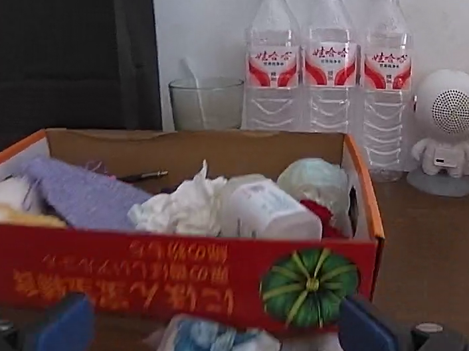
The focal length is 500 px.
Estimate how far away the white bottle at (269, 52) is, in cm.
52.8
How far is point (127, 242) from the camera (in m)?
0.288
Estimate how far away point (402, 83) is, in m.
0.493
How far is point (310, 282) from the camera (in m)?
0.279
